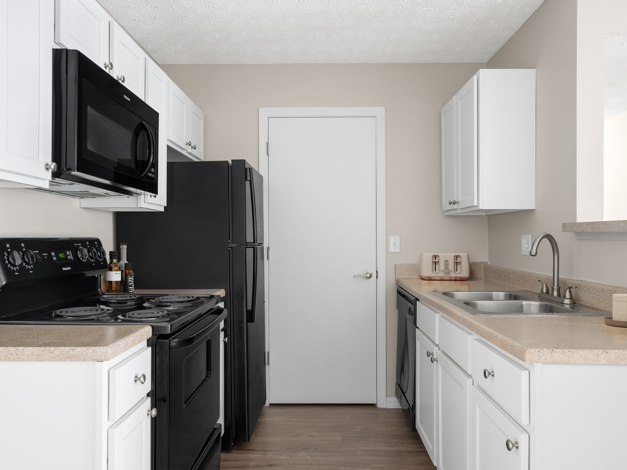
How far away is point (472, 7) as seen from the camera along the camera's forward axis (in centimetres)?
242

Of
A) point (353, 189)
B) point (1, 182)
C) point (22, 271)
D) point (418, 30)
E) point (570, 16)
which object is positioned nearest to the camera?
point (1, 182)

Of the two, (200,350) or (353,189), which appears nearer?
(200,350)

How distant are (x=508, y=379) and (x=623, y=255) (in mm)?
900

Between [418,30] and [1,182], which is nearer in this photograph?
[1,182]

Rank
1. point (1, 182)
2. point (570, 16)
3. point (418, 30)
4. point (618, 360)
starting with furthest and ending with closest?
1. point (418, 30)
2. point (570, 16)
3. point (1, 182)
4. point (618, 360)

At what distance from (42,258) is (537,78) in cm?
258

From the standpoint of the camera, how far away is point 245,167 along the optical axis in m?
2.52

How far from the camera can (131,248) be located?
2488 mm

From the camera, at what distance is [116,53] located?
189cm

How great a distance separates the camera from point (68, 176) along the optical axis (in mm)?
1506

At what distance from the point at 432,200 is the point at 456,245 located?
1.22ft

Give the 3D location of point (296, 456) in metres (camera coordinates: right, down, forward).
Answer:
(-0.09, 1.22, 2.46)

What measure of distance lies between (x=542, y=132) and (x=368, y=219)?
1248 mm

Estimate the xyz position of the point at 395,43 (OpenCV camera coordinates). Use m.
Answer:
(0.52, -1.24, 2.89)

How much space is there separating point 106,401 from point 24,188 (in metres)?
0.99

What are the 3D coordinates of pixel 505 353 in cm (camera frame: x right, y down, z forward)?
(58, 36, 136)

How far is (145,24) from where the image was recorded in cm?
262

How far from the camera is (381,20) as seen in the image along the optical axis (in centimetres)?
258

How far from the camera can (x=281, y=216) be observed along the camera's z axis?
3.23m

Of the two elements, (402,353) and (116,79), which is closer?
(116,79)

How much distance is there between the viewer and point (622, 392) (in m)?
1.17

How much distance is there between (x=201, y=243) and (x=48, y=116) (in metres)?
1.14
